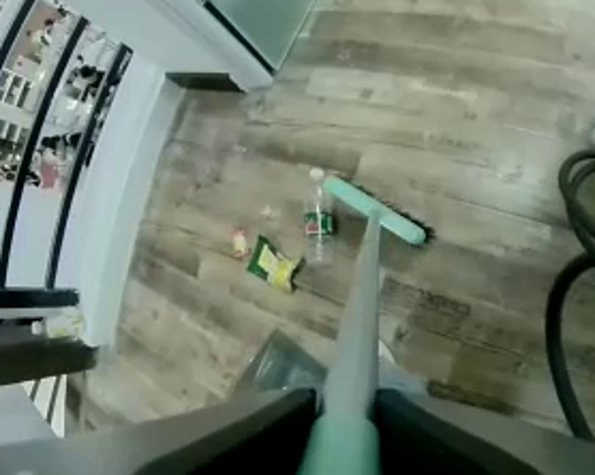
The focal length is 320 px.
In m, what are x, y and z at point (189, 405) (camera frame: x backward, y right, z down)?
(-0.999, -0.369, 0.549)

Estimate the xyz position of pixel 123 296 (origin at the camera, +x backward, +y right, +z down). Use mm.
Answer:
(-1201, -678, 223)

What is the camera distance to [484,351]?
2.081ft

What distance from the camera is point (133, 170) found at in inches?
44.41

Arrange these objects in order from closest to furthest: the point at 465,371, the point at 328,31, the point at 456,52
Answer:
1. the point at 465,371
2. the point at 456,52
3. the point at 328,31

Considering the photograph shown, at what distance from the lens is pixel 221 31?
0.78 m

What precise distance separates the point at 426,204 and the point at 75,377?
5.392 ft

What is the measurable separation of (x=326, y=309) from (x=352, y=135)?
1.539 ft

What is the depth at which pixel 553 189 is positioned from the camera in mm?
604

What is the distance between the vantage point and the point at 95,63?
39.22 inches

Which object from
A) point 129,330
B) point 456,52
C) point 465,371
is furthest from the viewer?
point 129,330

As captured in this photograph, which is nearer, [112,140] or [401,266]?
[401,266]

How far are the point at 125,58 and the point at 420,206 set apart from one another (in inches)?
46.09

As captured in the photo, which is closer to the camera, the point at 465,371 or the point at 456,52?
the point at 465,371

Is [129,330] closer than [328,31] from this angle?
No

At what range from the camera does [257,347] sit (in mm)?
902

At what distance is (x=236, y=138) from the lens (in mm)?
1032

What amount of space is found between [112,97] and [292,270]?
0.96m

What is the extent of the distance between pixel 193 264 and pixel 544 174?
3.386 ft

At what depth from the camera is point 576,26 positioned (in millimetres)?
594

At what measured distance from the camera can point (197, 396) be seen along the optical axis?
0.98 meters

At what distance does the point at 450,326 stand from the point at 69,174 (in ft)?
4.23

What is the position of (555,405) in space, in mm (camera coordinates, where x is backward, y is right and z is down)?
(-542, 569, 388)
